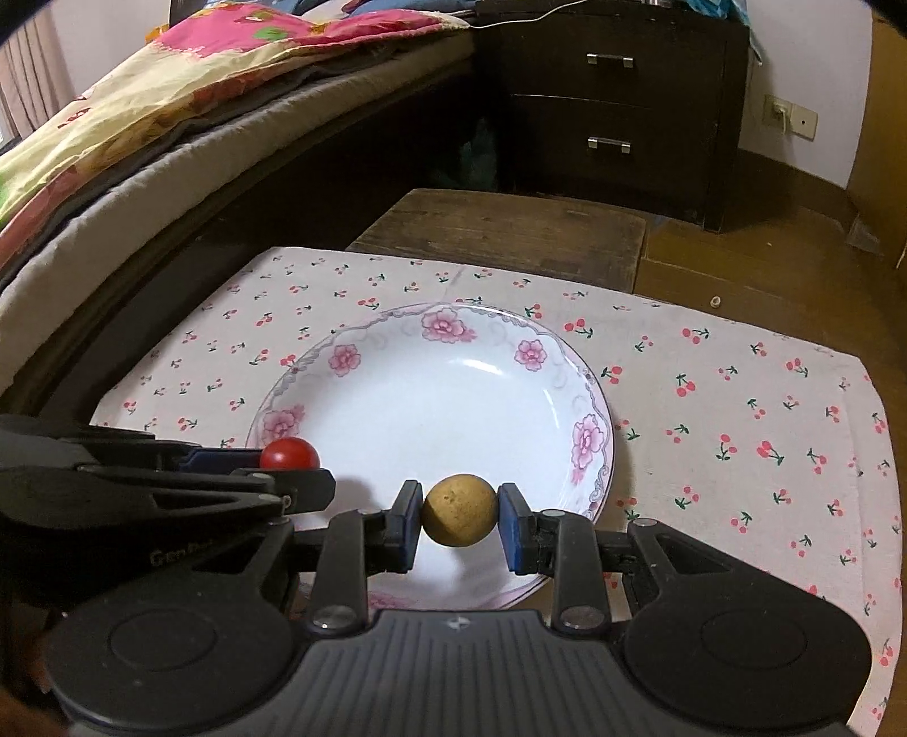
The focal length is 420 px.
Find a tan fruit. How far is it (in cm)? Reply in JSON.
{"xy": [460, 509], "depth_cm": 13.1}
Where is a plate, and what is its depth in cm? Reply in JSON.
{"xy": [396, 334], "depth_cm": 26.0}
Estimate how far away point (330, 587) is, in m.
0.065
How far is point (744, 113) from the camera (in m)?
0.779
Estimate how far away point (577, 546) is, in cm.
8.1
